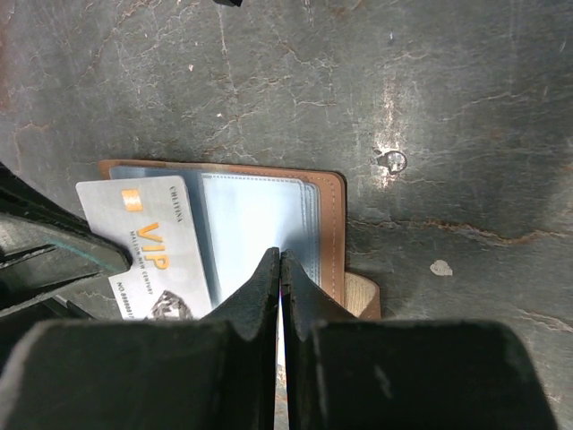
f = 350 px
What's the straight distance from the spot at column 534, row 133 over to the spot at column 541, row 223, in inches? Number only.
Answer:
1.0
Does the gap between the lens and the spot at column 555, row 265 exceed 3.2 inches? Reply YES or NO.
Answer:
YES
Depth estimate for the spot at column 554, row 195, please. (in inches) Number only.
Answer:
3.8
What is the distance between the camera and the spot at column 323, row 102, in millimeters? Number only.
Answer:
129
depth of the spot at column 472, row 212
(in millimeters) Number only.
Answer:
111
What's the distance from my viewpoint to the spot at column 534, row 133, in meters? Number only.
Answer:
0.095
